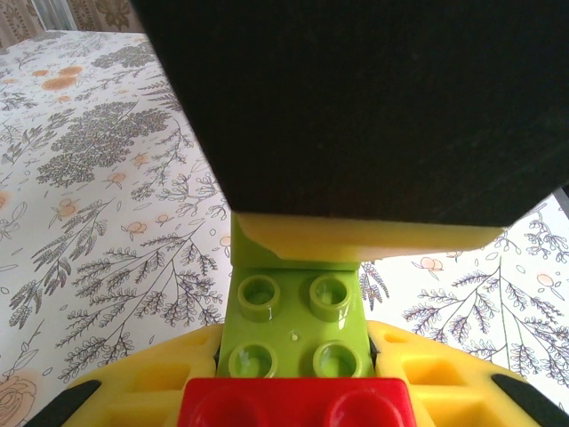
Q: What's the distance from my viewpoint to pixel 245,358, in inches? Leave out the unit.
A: 3
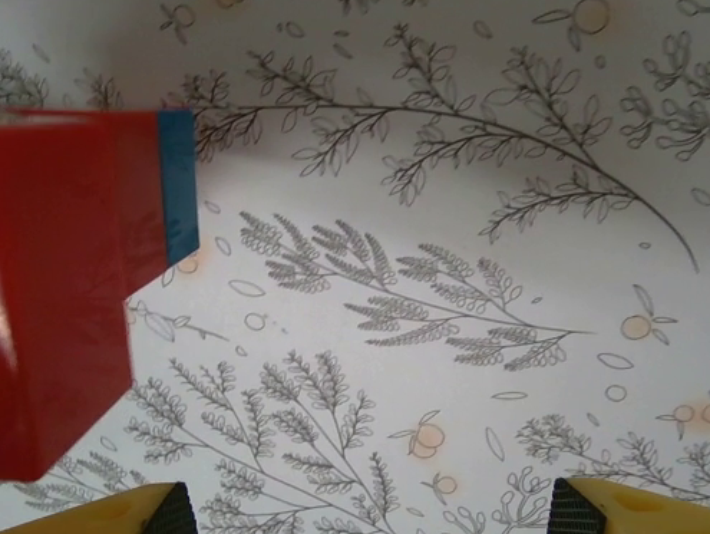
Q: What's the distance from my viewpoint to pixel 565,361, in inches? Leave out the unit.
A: 7
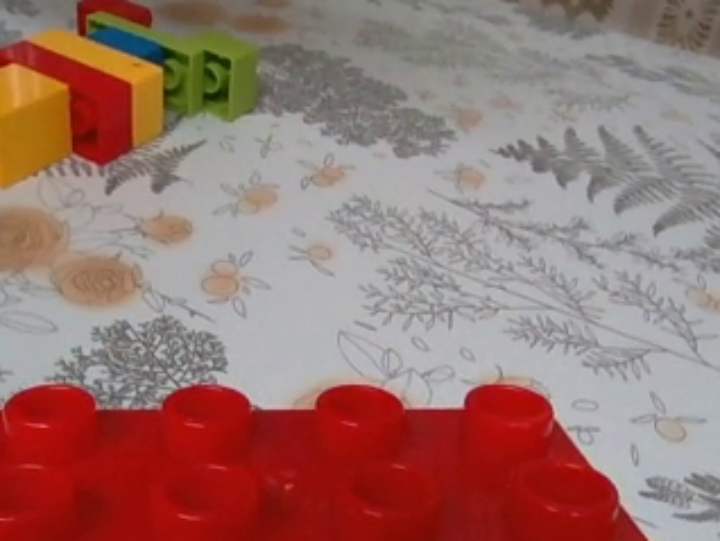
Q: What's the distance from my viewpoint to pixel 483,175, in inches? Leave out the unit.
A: 16
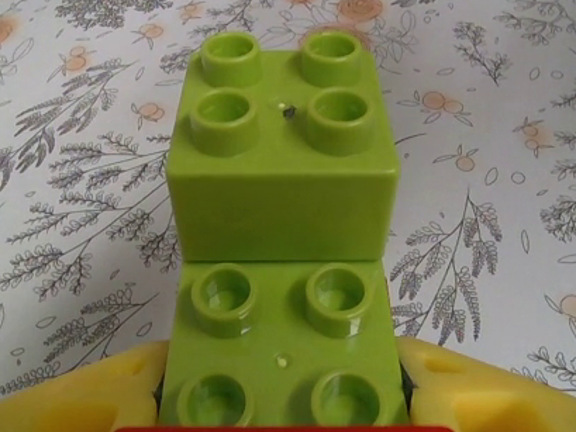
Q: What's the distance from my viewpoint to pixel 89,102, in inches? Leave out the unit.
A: 11
